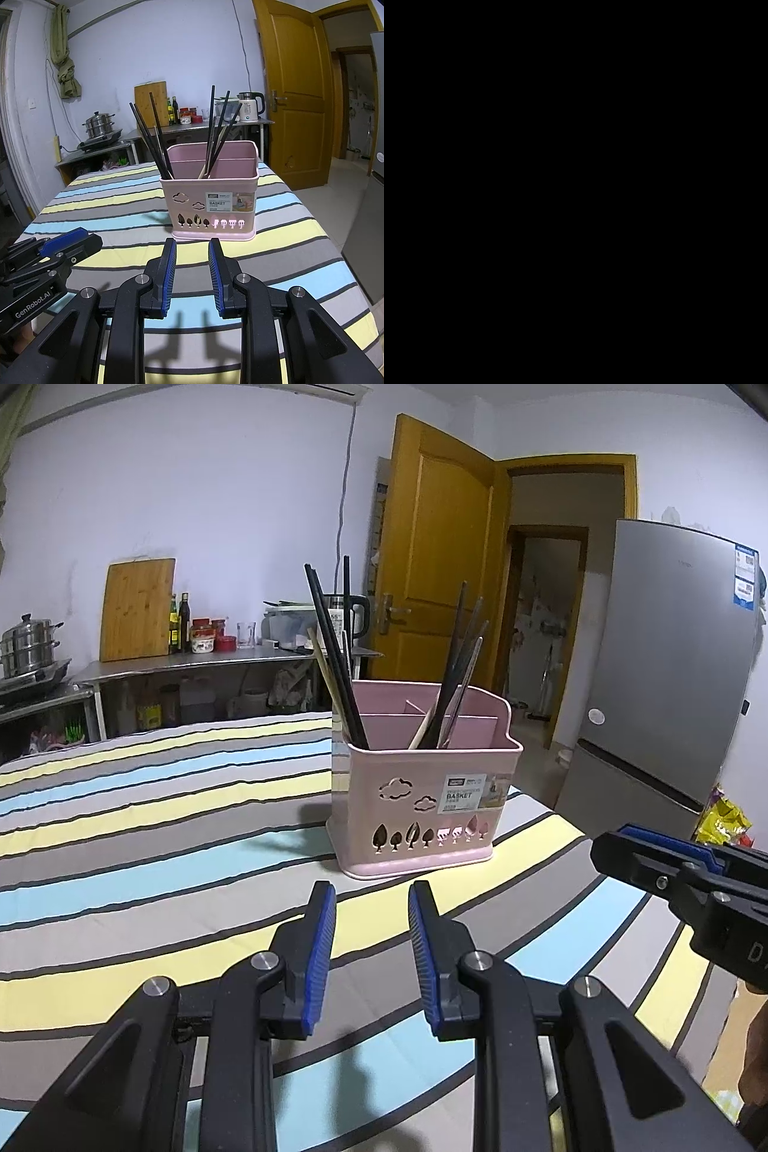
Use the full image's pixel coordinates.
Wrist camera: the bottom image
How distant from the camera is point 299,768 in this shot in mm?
453

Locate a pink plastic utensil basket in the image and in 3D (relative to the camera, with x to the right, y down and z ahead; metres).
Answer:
(421,810), at (0.029, 0.032, 0.277)

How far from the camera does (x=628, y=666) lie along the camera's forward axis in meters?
0.87

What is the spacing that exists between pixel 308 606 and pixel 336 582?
38.1 cm

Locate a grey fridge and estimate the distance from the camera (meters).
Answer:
[669, 650], 0.746 meters

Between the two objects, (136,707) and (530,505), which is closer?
(136,707)

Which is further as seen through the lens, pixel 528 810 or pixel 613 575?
pixel 613 575

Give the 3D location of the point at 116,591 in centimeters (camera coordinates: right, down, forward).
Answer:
(-109.9, -76.7, 107.8)

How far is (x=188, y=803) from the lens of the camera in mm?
348

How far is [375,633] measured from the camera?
153.6cm

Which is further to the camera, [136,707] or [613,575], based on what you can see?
[136,707]

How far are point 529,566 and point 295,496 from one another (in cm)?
270.2

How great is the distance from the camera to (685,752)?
2.483 ft

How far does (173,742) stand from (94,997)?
1.397ft

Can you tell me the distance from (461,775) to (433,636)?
1.60 m

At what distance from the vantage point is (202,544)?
4.047 feet

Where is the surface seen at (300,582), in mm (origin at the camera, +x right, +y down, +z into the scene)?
(-398, -909, 1579)

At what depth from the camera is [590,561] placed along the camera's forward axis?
7.331ft

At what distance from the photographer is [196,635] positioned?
1333 mm
